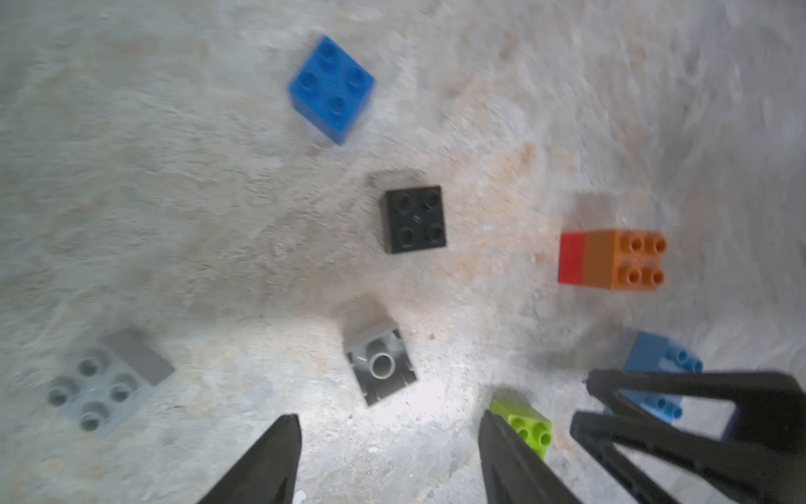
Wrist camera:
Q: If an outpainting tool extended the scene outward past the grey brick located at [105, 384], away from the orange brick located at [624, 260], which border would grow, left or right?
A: Left.
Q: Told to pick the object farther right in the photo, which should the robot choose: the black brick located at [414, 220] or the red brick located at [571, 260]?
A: The red brick.
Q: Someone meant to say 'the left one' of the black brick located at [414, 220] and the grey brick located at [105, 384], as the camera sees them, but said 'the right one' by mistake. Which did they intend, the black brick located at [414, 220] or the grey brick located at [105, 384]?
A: The grey brick.
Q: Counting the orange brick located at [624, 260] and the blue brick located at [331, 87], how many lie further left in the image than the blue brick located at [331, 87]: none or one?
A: None.
